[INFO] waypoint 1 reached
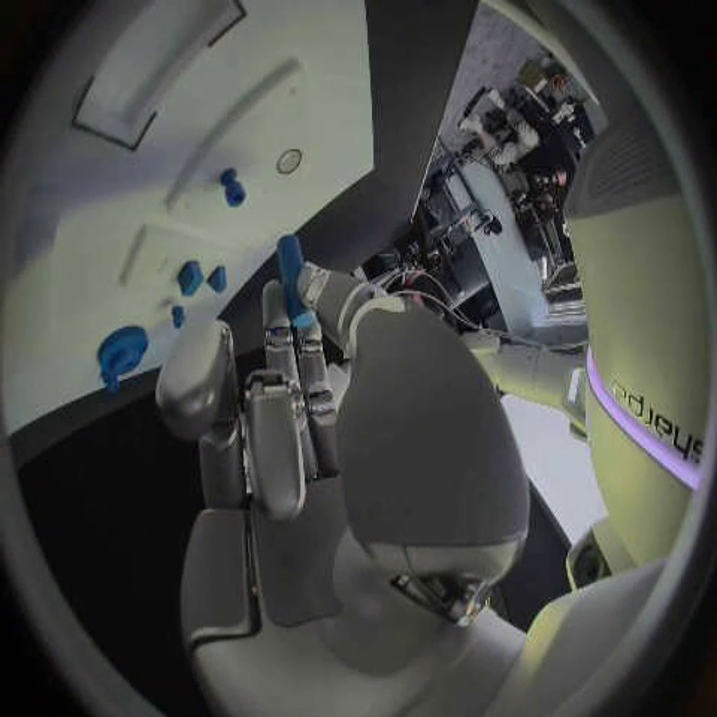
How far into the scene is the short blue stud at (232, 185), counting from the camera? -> around 10.0 cm
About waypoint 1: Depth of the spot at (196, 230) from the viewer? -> around 12.0 cm
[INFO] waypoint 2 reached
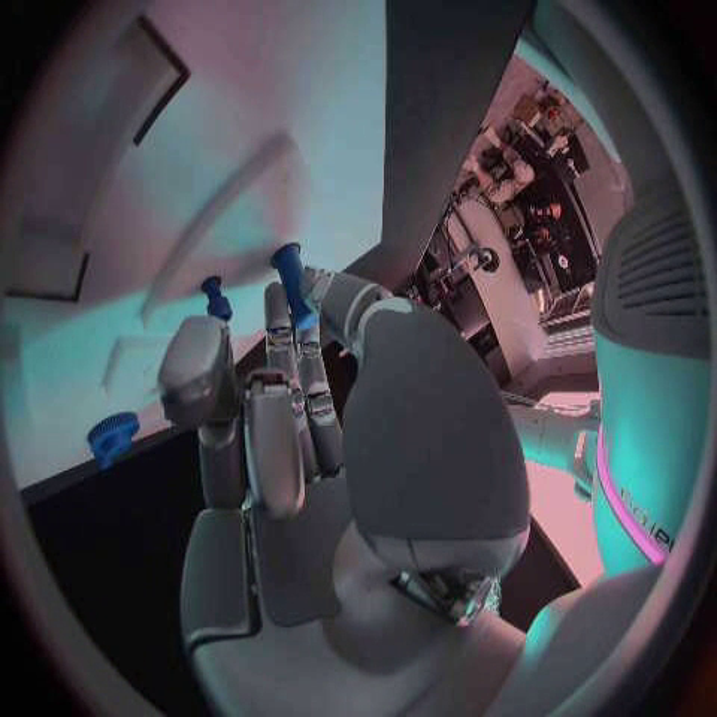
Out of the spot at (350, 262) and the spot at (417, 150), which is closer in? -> the spot at (417, 150)
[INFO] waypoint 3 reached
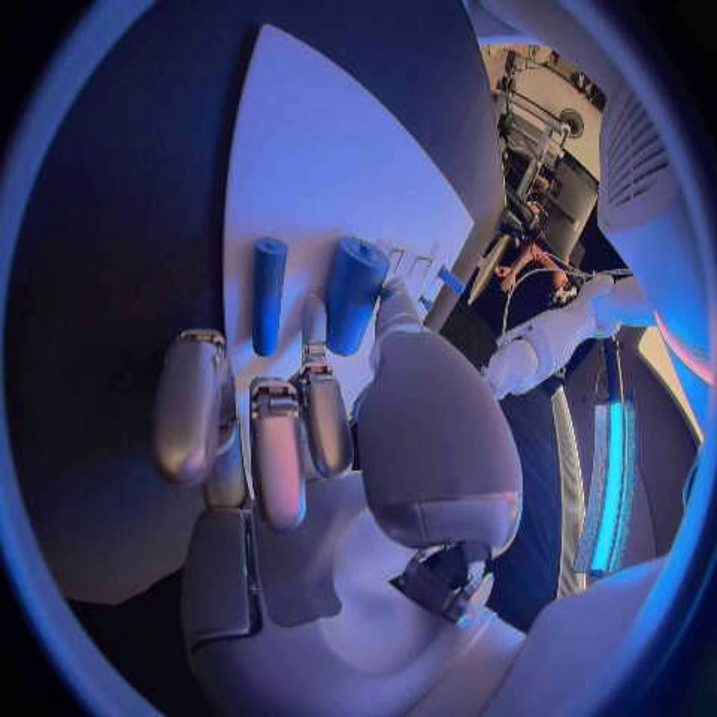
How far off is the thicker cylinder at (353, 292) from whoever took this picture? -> around 11.4 cm
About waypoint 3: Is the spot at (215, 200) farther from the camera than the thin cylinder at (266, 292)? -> no
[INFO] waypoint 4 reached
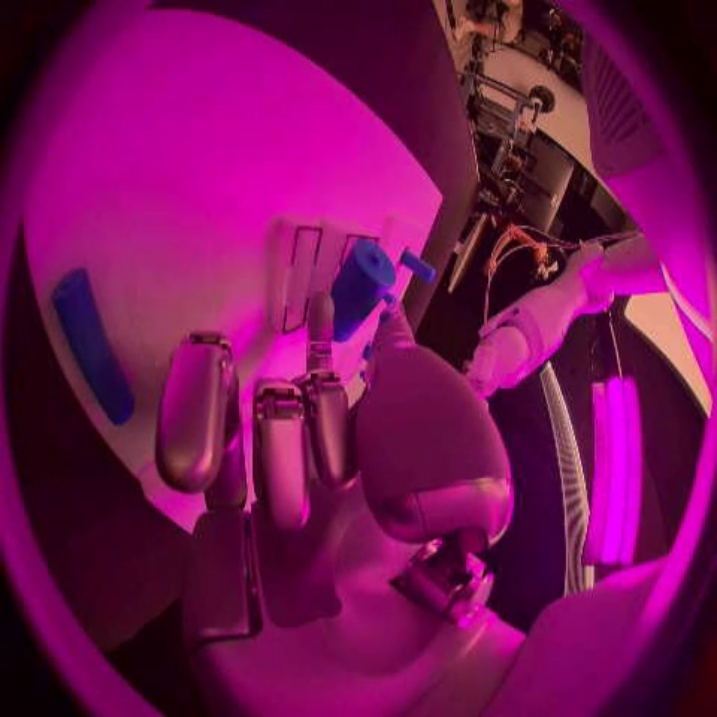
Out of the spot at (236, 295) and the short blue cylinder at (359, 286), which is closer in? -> the spot at (236, 295)
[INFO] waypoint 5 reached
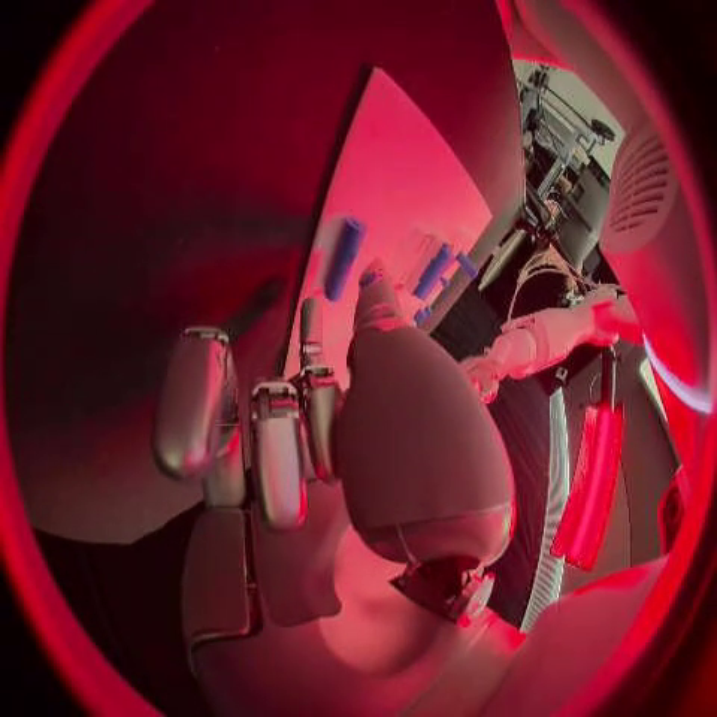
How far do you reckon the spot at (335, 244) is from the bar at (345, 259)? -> around 1.2 cm
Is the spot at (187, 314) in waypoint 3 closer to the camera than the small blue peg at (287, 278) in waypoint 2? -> yes
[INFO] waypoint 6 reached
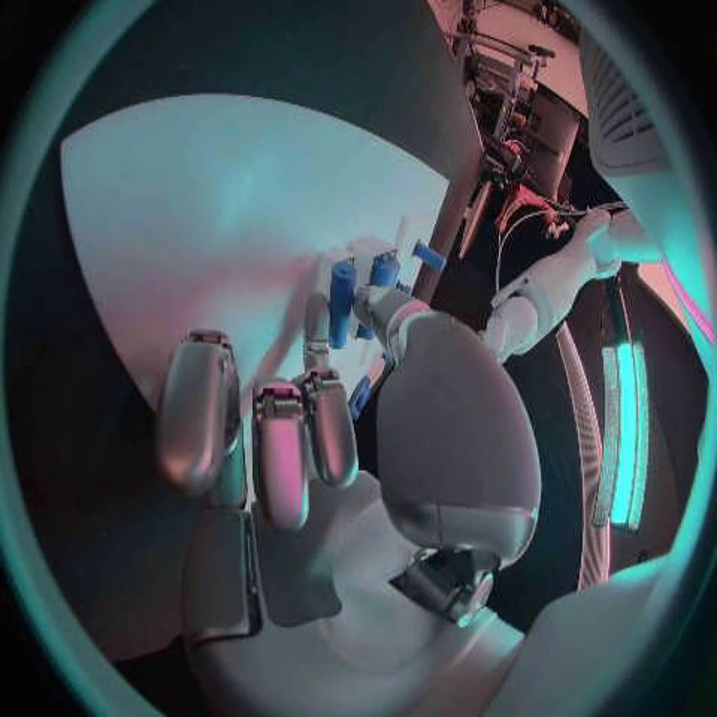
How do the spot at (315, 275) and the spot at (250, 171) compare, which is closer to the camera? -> the spot at (250, 171)
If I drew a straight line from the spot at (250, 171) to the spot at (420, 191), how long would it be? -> around 19.7 cm
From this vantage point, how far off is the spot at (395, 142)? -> around 11.8 cm
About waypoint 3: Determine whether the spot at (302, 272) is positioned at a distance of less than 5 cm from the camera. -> no
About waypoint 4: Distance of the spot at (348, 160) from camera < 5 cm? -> no
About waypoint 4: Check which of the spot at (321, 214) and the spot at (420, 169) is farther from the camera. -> the spot at (420, 169)
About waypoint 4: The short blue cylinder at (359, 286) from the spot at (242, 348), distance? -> around 7.8 cm
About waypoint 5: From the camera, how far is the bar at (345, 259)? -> around 12.2 cm
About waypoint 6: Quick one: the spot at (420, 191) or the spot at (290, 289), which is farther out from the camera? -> the spot at (420, 191)
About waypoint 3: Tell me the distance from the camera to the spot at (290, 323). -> around 12.8 cm
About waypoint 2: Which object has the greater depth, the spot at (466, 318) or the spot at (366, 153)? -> the spot at (466, 318)
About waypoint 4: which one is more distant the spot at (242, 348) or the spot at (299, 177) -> the spot at (242, 348)
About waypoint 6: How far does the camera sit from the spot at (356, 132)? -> around 8.8 cm
